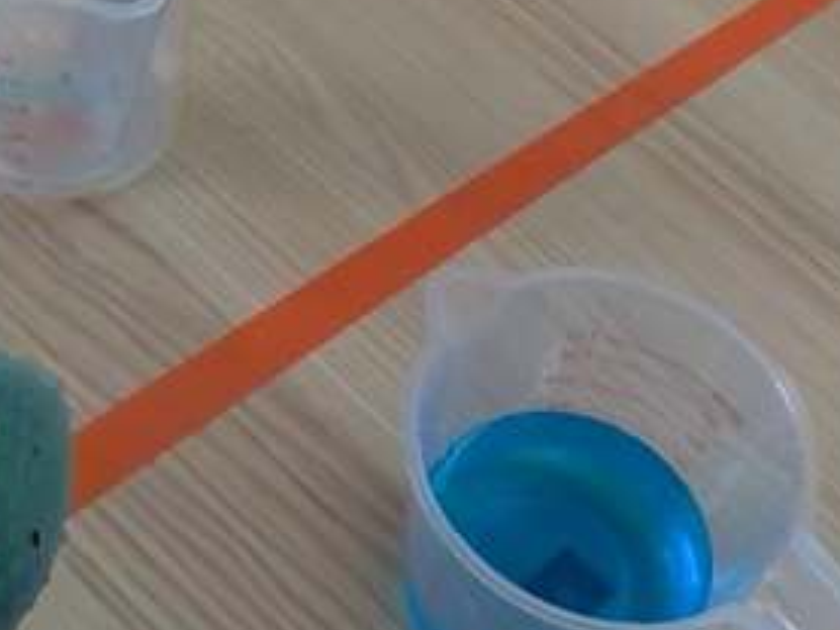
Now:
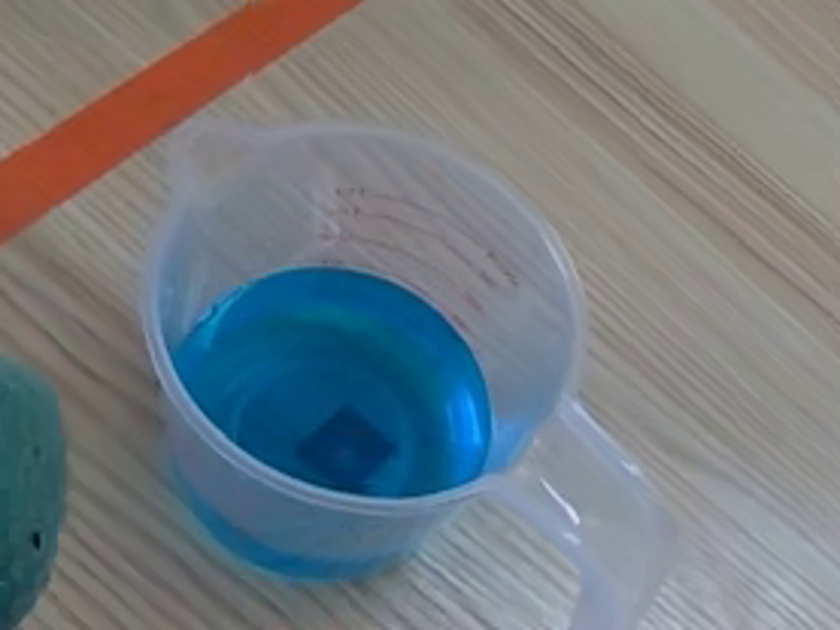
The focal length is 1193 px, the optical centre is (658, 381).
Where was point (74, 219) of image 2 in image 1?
[318, 369]
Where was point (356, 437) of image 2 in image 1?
[577, 578]
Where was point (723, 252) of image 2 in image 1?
out of view
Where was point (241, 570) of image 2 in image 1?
out of view
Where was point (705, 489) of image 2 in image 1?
out of view
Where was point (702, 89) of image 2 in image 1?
out of view
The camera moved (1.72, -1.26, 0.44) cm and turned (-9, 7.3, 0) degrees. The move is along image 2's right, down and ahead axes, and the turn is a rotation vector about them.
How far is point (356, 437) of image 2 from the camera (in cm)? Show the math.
Match in image 1: (577, 578)
Lens distortion: small
With the camera's turn undone = (577, 578) rotated by (9, -7.3, 0) degrees = (424, 390)
Disparity in x = 424 - 356 = 68 px
Pixels from centre = 424 - 658 = -234 px
Depth = (focal length * move right - pixels from centre * move ahead) / disparity = (1193 * 1.72 - (-234) * 0.44) / 68 = (2051.96 - (-102.96)) / 68 = 2154.92 / 68 = 31.7 cm
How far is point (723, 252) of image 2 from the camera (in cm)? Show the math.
Match in image 1: out of view, so can't triangulate
Depth by eye ~ 40.6 cm
